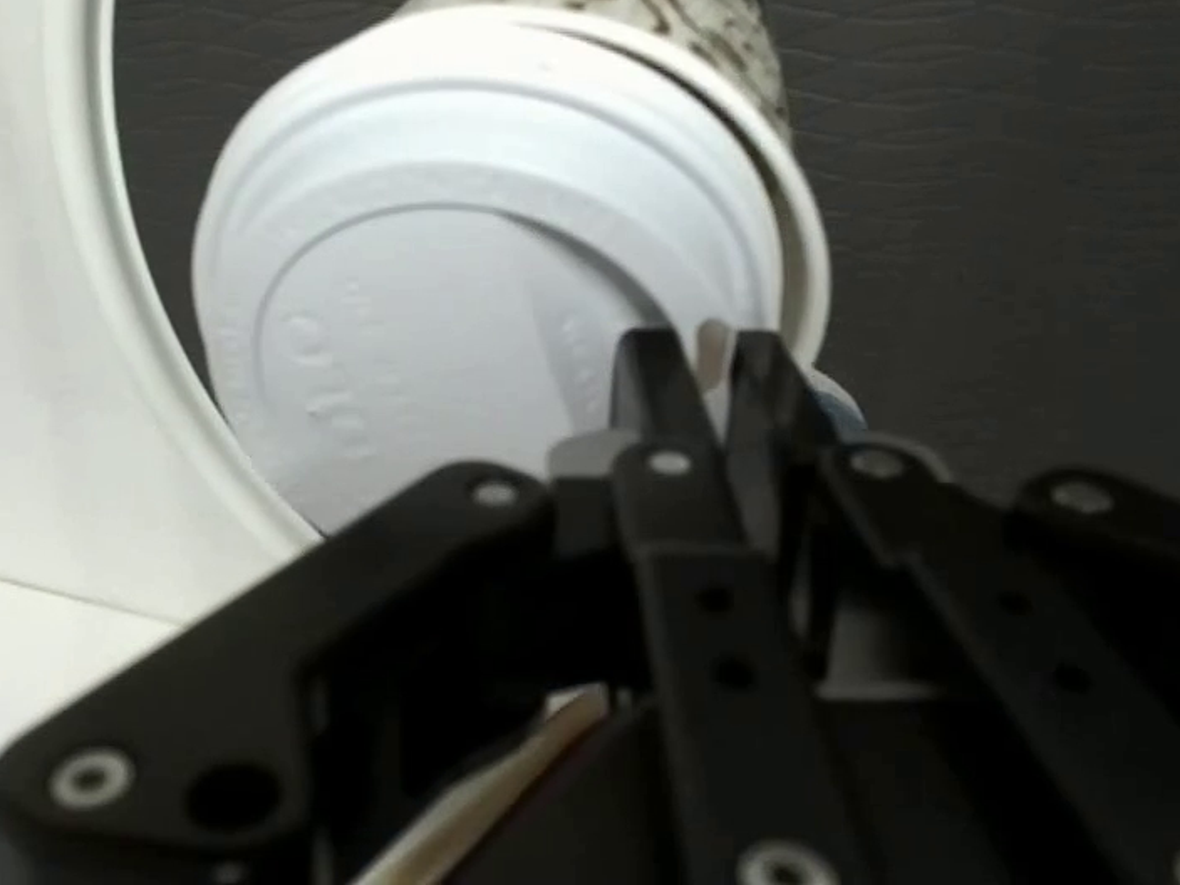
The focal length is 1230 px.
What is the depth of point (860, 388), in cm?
32.3
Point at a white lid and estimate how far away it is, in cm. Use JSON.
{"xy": [485, 200], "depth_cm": 16.2}
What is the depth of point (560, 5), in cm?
17.8
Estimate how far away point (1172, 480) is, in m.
0.317
